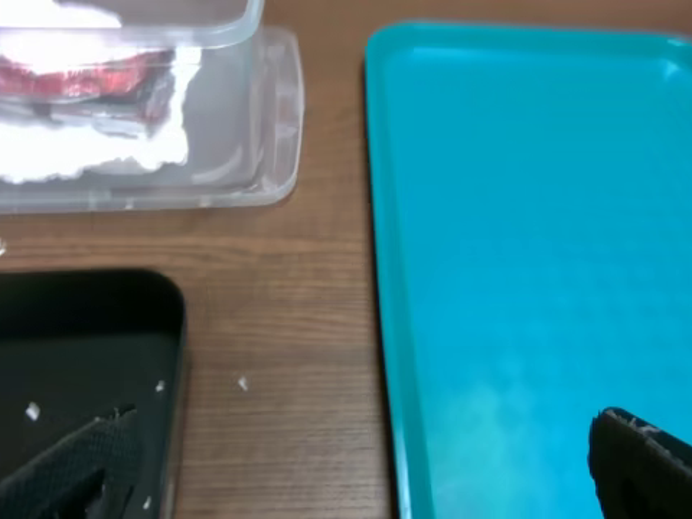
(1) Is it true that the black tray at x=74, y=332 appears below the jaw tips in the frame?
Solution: no
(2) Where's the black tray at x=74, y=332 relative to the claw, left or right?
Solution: left
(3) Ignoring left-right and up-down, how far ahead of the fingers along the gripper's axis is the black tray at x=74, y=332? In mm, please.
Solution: 108
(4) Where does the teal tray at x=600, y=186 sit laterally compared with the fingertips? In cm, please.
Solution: right by 15.2
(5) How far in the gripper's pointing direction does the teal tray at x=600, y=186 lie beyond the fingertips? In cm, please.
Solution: 22.8
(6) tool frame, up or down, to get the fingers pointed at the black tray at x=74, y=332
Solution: down
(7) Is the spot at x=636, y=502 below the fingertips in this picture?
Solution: yes
